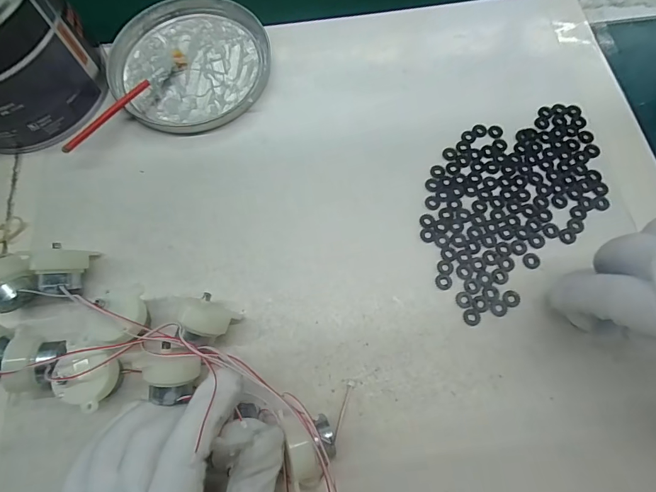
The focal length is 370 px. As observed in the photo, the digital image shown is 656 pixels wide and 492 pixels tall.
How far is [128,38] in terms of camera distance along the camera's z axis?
316 millimetres

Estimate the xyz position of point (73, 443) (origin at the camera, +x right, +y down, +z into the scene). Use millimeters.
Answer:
(-153, 119, 219)

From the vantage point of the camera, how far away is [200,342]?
21.9 centimetres

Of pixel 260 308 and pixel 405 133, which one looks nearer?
pixel 260 308

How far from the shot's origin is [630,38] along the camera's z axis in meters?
0.32

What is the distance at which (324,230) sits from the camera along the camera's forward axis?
0.873ft

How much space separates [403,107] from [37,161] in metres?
0.29

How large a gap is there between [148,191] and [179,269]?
0.07 metres

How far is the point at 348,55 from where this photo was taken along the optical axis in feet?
1.02

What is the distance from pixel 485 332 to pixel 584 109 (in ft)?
0.64

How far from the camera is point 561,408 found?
8.77 inches

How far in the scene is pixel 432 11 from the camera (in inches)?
12.85

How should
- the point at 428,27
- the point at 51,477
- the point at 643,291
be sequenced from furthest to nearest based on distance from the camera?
the point at 428,27 → the point at 51,477 → the point at 643,291

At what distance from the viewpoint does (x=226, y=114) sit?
0.29m

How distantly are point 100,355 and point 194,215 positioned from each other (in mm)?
110

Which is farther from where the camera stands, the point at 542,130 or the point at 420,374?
the point at 542,130

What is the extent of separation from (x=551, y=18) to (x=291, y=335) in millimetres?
341

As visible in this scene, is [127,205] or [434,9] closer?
[127,205]

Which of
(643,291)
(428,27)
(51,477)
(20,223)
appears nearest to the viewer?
(643,291)

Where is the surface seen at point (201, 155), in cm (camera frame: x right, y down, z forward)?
(-9.7, -6.9, 28.3)

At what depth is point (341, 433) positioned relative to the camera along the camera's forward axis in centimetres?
21.7

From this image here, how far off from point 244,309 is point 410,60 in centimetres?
23.9

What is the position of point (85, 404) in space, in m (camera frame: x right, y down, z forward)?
(-0.133, 0.087, 0.200)
